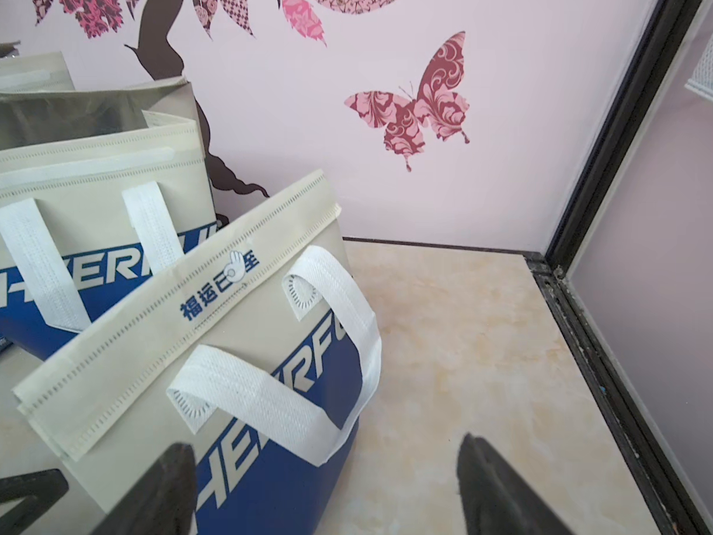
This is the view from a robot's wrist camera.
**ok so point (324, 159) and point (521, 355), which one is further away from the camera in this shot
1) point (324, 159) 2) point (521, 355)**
1

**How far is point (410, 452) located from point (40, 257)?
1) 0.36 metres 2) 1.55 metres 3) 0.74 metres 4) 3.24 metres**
1

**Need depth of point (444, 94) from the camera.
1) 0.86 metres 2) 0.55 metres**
2

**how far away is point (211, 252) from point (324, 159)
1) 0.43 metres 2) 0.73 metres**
1

